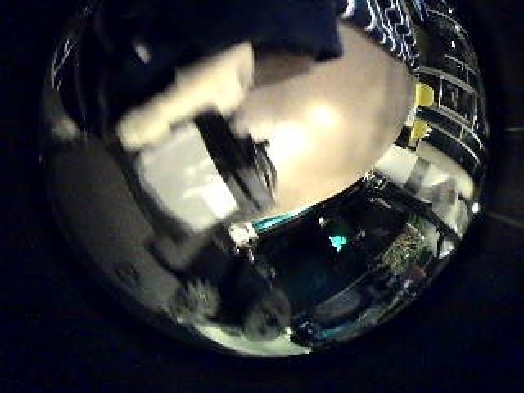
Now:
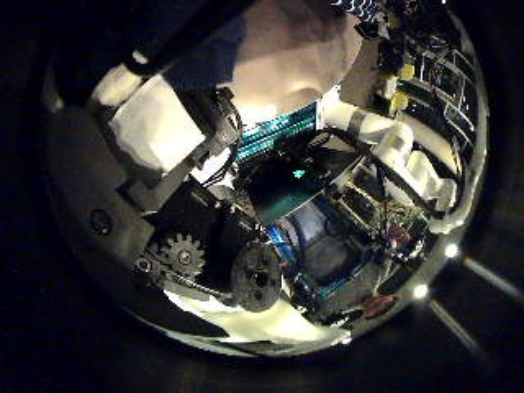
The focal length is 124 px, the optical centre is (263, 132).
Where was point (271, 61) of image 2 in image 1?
[366, 88]
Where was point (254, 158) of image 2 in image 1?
[283, 225]
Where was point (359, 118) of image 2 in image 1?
[420, 173]
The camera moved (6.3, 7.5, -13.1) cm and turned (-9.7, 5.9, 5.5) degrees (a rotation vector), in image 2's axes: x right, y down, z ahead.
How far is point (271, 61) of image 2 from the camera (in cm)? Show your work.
Same point in image 1: (366, 88)
Lens distortion: too large to triangulate
Depth ≈ 21.6 cm
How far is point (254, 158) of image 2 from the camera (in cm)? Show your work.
Same point in image 1: (283, 225)
Lens distortion: too large to triangulate
Depth ≈ 39.0 cm
